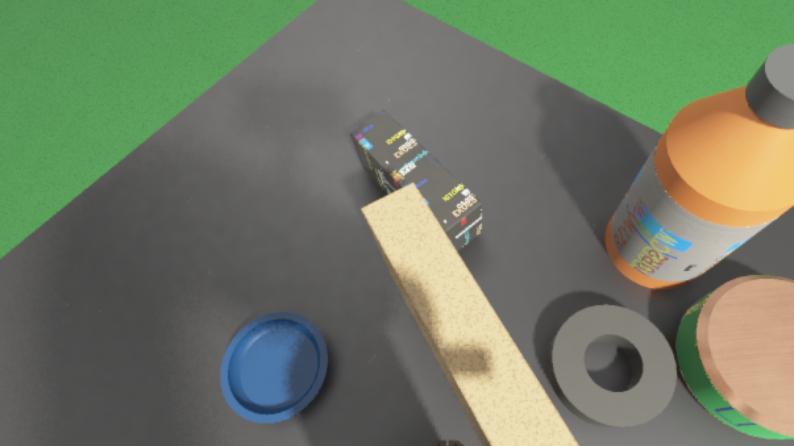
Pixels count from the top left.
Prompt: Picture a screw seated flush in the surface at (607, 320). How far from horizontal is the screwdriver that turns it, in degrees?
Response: 90°.

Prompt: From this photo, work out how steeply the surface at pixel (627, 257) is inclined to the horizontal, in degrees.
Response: 90°.

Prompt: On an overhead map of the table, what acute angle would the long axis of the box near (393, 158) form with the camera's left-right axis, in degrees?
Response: 52°.

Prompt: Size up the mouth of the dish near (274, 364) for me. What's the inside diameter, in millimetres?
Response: 57 millimeters.

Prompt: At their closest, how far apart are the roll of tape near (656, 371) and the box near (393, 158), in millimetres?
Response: 82 millimeters.

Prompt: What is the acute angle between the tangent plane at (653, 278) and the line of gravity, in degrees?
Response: 0°.

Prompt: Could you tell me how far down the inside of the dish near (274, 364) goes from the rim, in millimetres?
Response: 8 millimeters.

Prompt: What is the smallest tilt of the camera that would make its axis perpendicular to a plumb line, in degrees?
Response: 61°.

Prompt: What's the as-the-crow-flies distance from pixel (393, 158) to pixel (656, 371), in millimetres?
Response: 200 millimeters.

